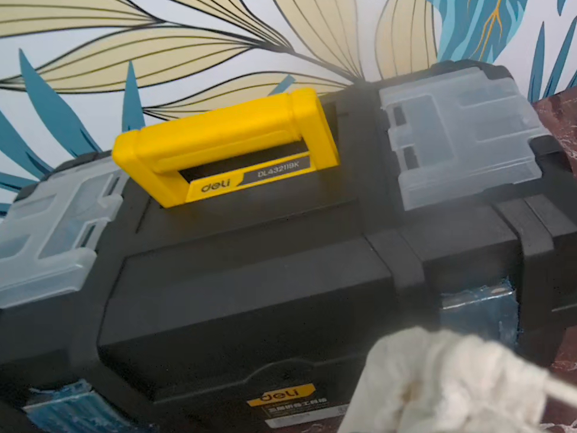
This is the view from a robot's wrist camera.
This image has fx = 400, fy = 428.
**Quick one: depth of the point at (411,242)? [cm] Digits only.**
20.6

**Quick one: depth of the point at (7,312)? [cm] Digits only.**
28.0

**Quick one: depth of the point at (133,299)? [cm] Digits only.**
25.3

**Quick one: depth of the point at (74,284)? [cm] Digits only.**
27.3

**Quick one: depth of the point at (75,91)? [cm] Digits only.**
45.2

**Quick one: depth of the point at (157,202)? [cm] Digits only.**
30.3

